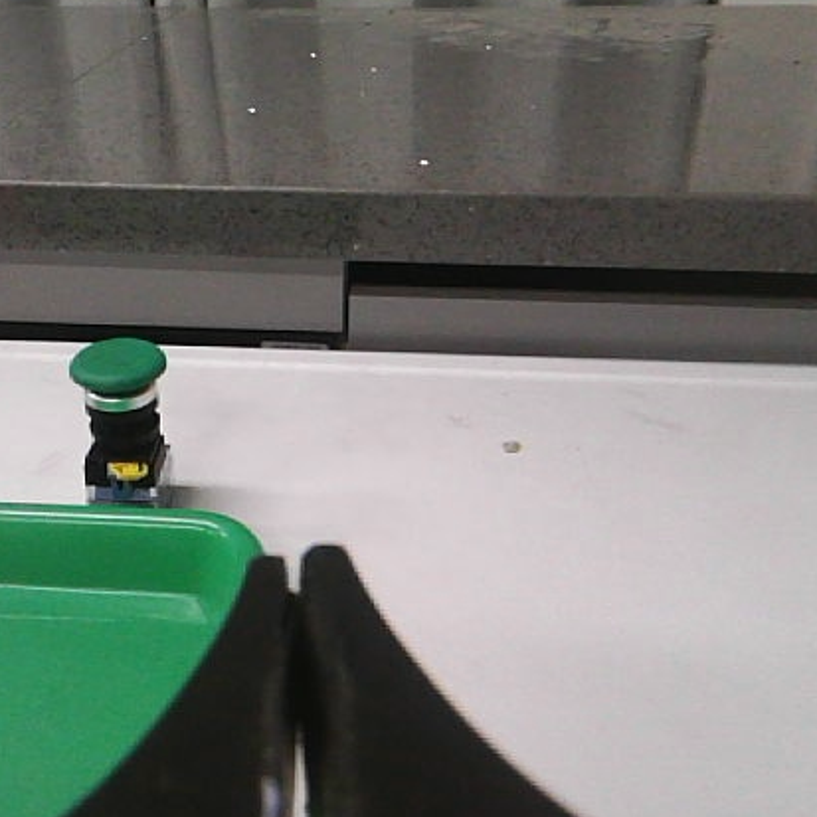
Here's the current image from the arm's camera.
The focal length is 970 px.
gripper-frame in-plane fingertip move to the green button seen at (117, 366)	left by 7 cm and down by 7 cm
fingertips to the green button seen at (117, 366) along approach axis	26 cm
